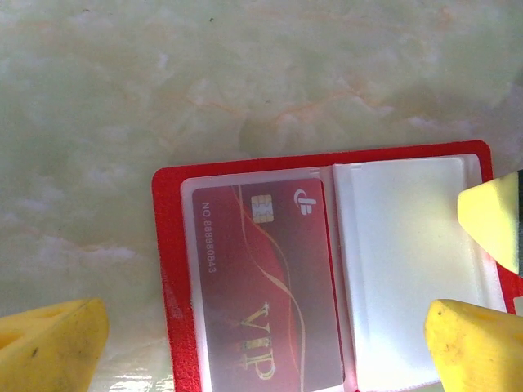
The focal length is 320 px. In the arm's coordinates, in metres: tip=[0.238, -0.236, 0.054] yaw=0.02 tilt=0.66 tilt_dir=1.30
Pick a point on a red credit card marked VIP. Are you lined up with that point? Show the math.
Red credit card marked VIP: pixel (265, 282)
Where the gripper would land if it went straight down: (248, 280)
Gap right in the image: about 0.007 m
Gap up in the image: about -0.001 m
Image right, in the arm's axes = (cos(yaw), sin(yaw)) = (cos(0.02), sin(0.02)) = (1.000, 0.020)
Image up, in the arm's axes = (-sin(yaw), cos(yaw)) = (-0.020, 1.000)
Move = gap right * image right + gap up * image up = 0.007 * (1.000, 0.020) + (-0.001) * (-0.020, 1.000) = (0.007, -0.001) m
Goal = tip + move = (0.238, -0.236) + (0.007, -0.001) = (0.245, -0.237) m
Length of the move = sqrt(0.007^2 + (-0.001)^2) = 0.007 m
Lined up (within 0.02 m)? 0.007 < 0.02, so yes
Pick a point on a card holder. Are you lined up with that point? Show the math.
Card holder: pixel (167, 269)
Where the gripper would land if it went straight down: (248, 280)
Gap right in the image: about -0.031 m
Gap up in the image: about 0.004 m
Image right, in the arm's axes = (cos(yaw), sin(yaw)) = (cos(0.02), sin(0.02)) = (1.000, 0.020)
Image up, in the arm's axes = (-sin(yaw), cos(yaw)) = (-0.020, 1.000)
Move = gap right * image right + gap up * image up = -0.031 * (1.000, 0.020) + 0.004 * (-0.020, 1.000) = (-0.031, 0.003) m
Goal = tip + move = (0.238, -0.236) + (-0.031, 0.003) = (0.207, -0.233) m
Length of the move = sqrt((-0.031)^2 + 0.003^2) = 0.031 m
Lined up (within 0.02 m)? 0.031 >= 0.02, so no
